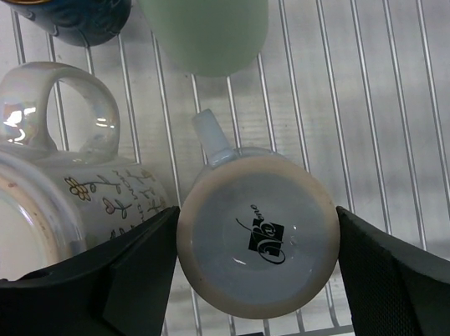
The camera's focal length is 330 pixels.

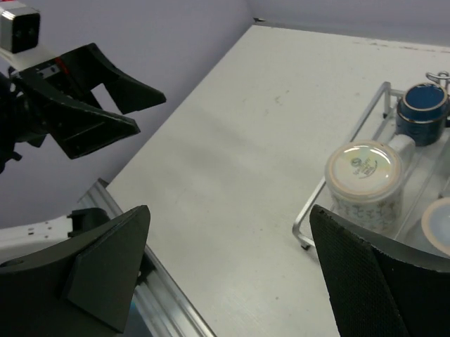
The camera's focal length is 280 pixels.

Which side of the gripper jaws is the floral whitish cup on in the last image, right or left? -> Right
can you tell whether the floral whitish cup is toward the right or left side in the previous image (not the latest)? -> Left
